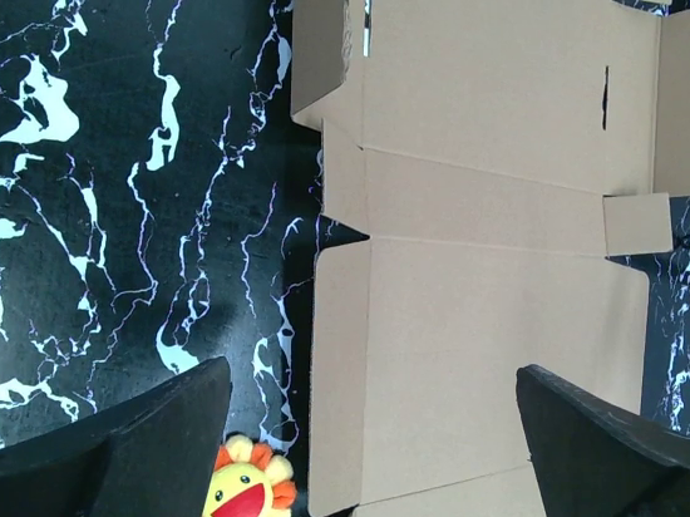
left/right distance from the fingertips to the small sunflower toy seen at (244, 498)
left by 0.075 metres

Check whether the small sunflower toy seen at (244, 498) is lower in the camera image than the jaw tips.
yes

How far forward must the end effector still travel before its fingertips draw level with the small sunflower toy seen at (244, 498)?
about 0.011 metres

